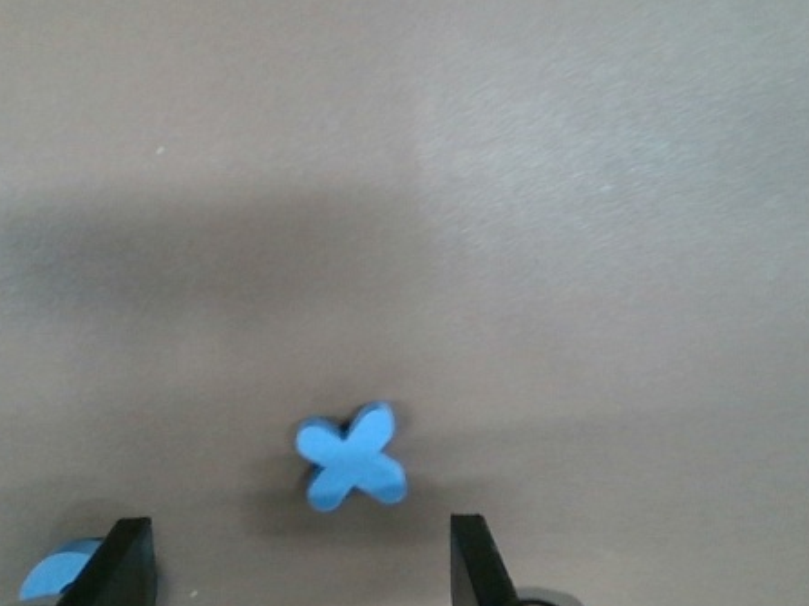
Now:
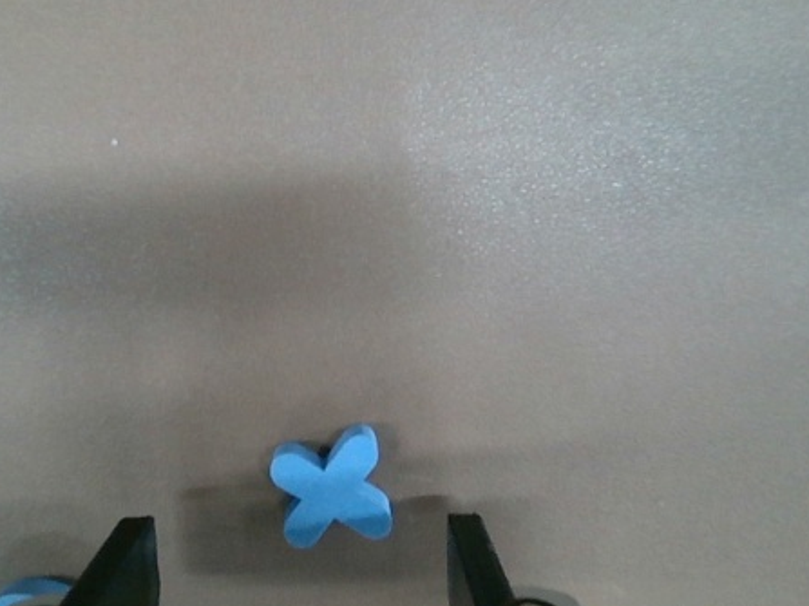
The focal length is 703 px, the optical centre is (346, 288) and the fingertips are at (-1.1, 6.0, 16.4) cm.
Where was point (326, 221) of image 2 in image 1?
[346, 221]
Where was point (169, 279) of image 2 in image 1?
[207, 271]
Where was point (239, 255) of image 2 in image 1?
[269, 251]
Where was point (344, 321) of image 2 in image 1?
[362, 310]
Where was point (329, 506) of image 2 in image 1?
[349, 474]
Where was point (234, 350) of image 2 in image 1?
[263, 335]
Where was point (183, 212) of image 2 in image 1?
[220, 212]
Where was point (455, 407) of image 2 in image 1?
[461, 387]
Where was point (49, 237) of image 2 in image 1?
[101, 234]
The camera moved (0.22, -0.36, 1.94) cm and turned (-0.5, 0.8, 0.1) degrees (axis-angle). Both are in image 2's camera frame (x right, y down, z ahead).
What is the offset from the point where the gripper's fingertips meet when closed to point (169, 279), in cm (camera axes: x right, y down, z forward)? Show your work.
Same point in image 1: (207, 271)
Lens distortion: small
Corrected for the turn = (207, 271) rotated by (0.5, -0.8, -0.1) degrees = (197, 265)
Parallax in x = 197 - 169 = 28 px
Pixels from centre = 197 - 346 = -149 px
Depth = (focal length * move right - pixels from centre * move ahead) / parallax = (703 * 0.22 - (-149) * 1.94) / 28 = (154.66 - (-289.06)) / 28 = 443.72 / 28 = 15.8 cm
Right of the camera = (x - centre x) * depth / focal length = (169 - 346) * 15.8 / 703 = -4.0 cm
Down from the camera = (y - centre y) * depth / focal length = (279 - 288) * 15.8 / 703 = -0.2 cm
Offset = (right, down, depth) - fingertips = (-4.0, -0.2, 15.8) - (-1.1, 6.0, 16.4) = (-2.9, -6.2, -0.6) cm
Between the fingers? no
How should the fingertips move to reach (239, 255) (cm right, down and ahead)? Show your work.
Same point in image 1: (269, 251)
Lens distortion: small
Corrected for the turn = (269, 251) rotated by (0.5, -0.8, -0.1) degrees = (259, 245)
Parallax in x = 259 - 239 = 20 px
Pixels from centre = 259 - 346 = -87 px
Depth = (focal length * move right - pixels from centre * move ahead) / parallax = (703 * 0.22 - (-87) * 1.94) / 20 = (154.66 - (-168.78)) / 20 = 323.44 / 20 = 16.2 cm
Right of the camera = (x - centre x) * depth / focal length = (239 - 346) * 16.2 / 703 = -2.5 cm
Down from the camera = (y - centre y) * depth / focal length = (255 - 288) * 16.2 / 703 = -0.8 cm
Offset = (right, down, depth) - fingertips = (-2.5, -0.8, 16.2) - (-1.1, 6.0, 16.4) = (-1.4, -6.8, -0.2) cm
Between the fingers? no
